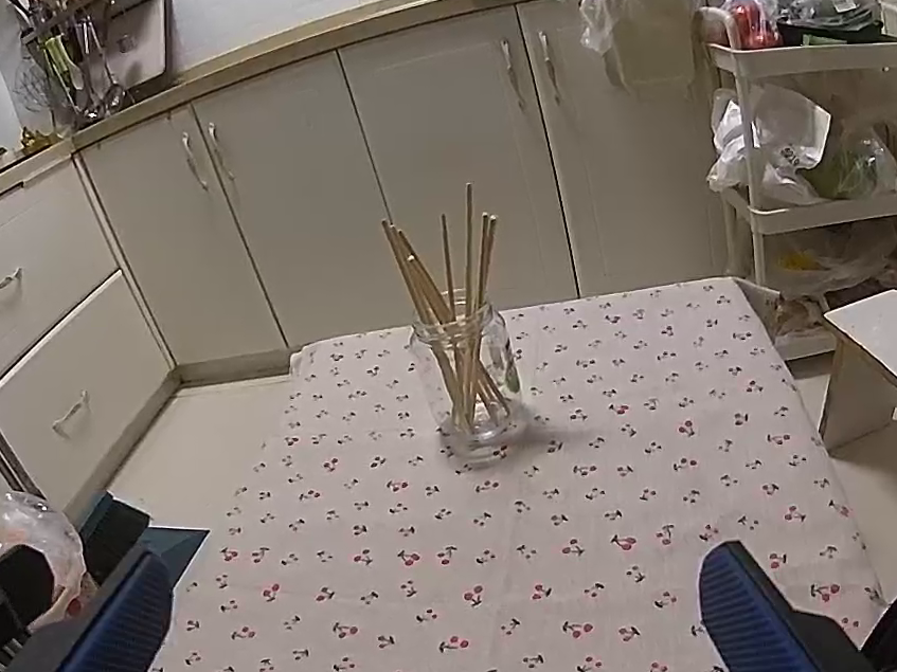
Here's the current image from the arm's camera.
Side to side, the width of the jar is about 0.082 m.
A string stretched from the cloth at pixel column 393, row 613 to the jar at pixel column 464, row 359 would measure 0.209 m.
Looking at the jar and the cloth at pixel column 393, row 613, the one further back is the jar.
